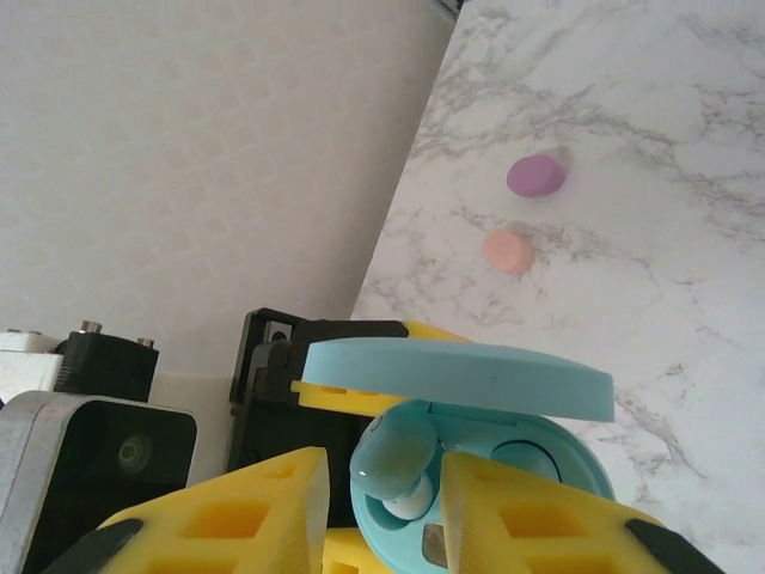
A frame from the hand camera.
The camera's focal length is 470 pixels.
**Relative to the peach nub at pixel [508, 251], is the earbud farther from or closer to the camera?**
closer

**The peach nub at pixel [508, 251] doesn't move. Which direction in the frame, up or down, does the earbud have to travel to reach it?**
up

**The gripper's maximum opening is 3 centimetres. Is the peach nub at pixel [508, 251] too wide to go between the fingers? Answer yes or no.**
yes

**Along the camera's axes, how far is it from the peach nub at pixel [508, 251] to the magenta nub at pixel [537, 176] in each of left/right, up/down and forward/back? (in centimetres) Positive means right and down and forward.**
3.0, -7.9, -0.3

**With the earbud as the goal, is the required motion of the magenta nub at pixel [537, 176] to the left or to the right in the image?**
left

